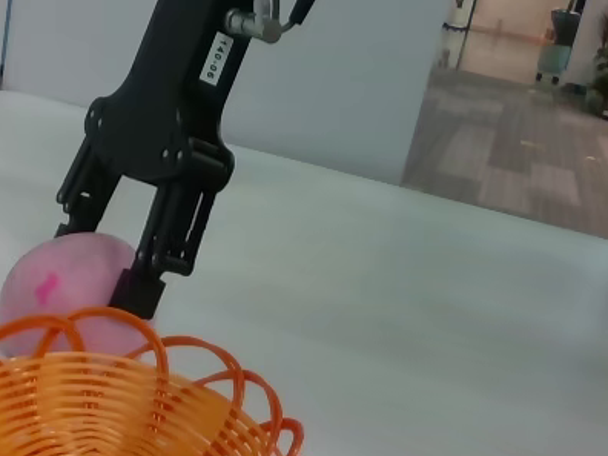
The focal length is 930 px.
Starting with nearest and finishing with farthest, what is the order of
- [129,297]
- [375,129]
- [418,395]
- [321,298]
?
[129,297]
[418,395]
[321,298]
[375,129]

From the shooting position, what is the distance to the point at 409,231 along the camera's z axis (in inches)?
24.93

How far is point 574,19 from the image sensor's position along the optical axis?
3406 millimetres

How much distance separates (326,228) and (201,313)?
185 millimetres

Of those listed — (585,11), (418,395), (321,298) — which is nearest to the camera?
(418,395)

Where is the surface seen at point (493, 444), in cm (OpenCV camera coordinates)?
(7.3, 8.4, 37.4)

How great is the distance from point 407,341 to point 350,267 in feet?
0.303

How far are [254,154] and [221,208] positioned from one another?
0.170m

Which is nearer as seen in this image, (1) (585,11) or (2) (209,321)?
(2) (209,321)

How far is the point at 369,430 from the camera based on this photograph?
0.363 m

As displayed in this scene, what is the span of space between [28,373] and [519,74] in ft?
11.026

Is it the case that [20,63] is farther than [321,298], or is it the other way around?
[20,63]

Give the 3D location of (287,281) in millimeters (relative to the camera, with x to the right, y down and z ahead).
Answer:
(-9, 29, 499)

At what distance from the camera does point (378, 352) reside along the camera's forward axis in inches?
17.14

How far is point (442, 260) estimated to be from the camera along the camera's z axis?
588mm

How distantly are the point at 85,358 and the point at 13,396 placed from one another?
2.7cm

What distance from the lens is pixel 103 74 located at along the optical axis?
787 millimetres

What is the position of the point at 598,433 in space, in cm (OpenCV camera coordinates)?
(12.2, 8.6, 40.3)

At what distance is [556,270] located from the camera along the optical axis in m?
0.613

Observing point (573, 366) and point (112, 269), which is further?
point (573, 366)

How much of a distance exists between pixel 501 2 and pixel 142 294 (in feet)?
10.723

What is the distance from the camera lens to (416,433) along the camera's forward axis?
0.369 m

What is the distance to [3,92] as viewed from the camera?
789 mm
